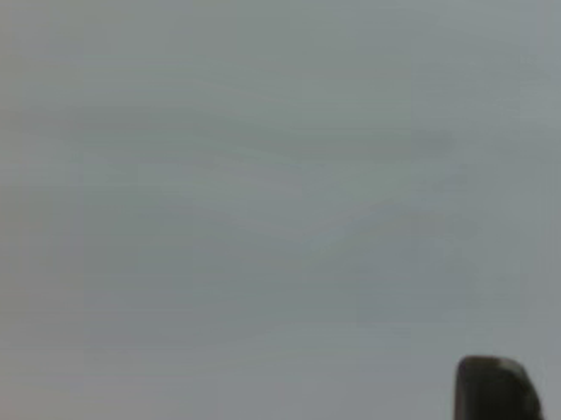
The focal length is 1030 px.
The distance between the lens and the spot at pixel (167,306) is 19 in.
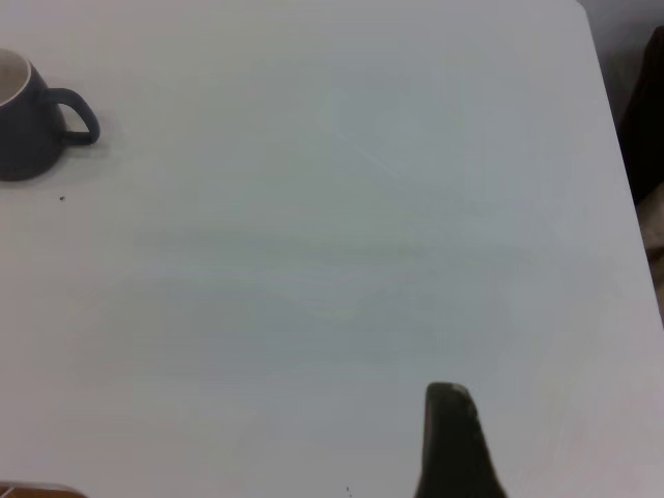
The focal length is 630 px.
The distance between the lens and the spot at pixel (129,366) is 19 in.
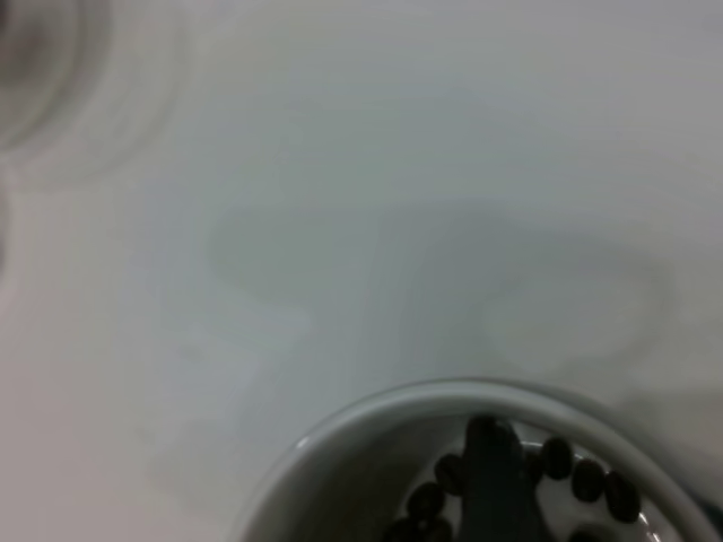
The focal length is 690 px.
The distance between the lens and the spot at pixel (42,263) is 10 in.
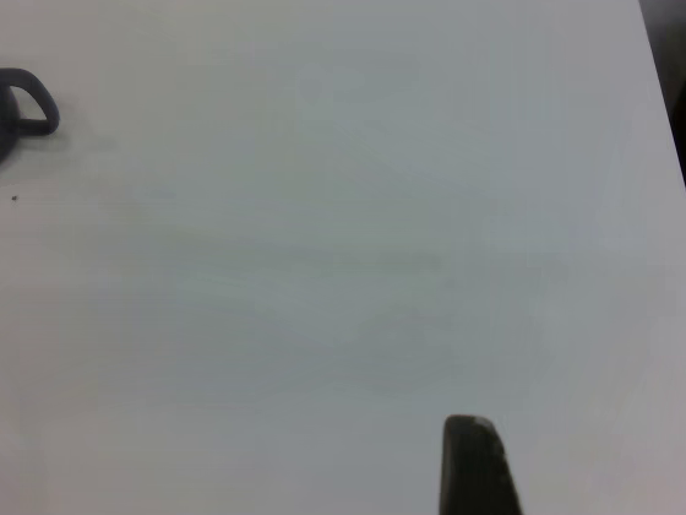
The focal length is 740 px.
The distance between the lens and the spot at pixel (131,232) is 21 in.
